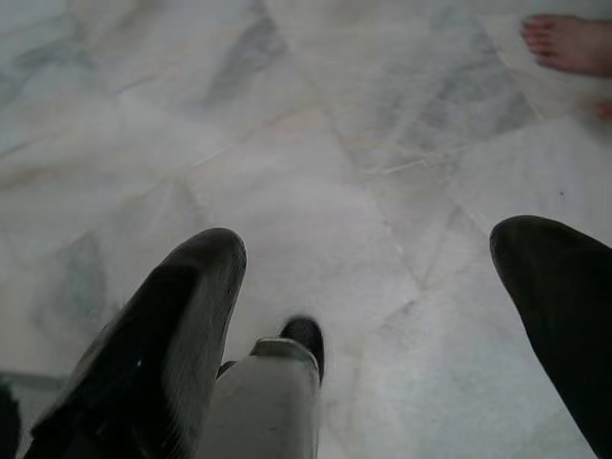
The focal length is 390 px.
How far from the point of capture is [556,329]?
0.078 metres

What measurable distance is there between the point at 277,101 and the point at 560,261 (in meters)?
0.647

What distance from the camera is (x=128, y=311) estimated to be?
0.064 m

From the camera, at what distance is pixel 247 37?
0.694m

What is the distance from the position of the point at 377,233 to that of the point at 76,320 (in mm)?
522

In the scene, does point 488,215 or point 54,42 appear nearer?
point 488,215

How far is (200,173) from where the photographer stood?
66.3cm

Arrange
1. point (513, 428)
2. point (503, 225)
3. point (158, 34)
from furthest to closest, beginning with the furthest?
point (158, 34) > point (513, 428) > point (503, 225)

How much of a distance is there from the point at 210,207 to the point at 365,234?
0.264m

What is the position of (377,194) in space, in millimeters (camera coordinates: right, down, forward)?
(115, -55, 648)

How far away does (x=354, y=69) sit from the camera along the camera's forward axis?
0.678m

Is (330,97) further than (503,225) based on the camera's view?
Yes

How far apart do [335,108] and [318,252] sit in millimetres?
251

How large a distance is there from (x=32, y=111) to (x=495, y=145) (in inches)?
34.49

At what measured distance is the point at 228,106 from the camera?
677 millimetres

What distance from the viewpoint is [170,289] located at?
67mm

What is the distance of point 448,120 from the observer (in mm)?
662

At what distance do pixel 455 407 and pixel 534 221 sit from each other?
0.614 meters

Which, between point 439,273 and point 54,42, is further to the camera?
point 54,42

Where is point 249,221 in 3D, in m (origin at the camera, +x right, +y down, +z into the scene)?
(-0.099, -0.010, 0.649)

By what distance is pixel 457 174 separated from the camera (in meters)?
0.650

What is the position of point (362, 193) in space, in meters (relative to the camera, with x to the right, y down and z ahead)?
(0.091, -0.056, 0.649)

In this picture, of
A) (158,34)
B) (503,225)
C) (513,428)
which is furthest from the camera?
(158,34)
